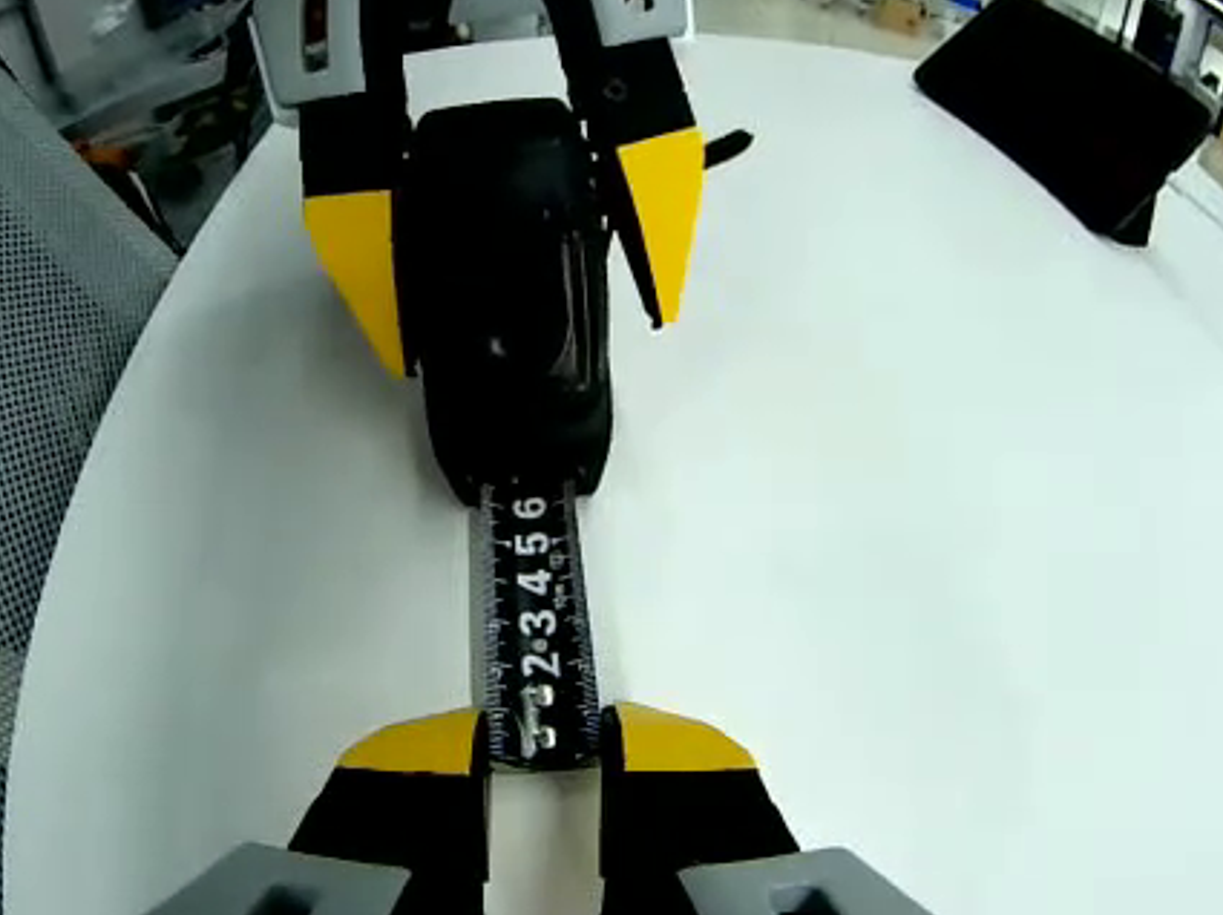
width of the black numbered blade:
2 cm
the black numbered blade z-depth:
13 cm
